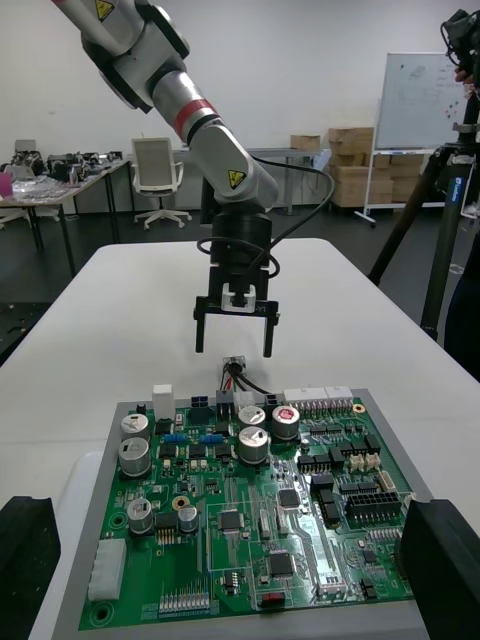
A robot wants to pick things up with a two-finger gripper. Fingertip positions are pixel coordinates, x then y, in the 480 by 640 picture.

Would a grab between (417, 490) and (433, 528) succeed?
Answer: No

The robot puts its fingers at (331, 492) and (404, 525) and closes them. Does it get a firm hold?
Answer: No

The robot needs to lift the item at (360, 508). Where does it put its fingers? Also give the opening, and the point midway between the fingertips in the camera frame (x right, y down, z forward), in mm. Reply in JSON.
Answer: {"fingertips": [[362, 484], [382, 534]], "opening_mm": 31, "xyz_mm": [73, 100, 209]}

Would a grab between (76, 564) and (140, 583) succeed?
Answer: Yes

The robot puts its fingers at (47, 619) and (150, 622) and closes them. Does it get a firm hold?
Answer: No

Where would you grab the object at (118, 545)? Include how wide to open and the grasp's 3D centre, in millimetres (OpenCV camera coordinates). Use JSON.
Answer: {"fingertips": [[71, 575], [149, 567]], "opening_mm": 35, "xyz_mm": [-58, 117, 181]}

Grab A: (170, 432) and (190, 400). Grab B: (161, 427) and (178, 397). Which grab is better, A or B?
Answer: B

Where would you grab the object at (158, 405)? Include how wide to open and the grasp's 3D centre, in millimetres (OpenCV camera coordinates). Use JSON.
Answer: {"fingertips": [[156, 428], [182, 398]], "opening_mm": 34, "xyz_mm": [-45, 64, 273]}

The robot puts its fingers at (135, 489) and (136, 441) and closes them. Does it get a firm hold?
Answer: No

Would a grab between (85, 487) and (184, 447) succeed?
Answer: Yes

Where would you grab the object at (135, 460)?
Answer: [[104, 478], [167, 452]]

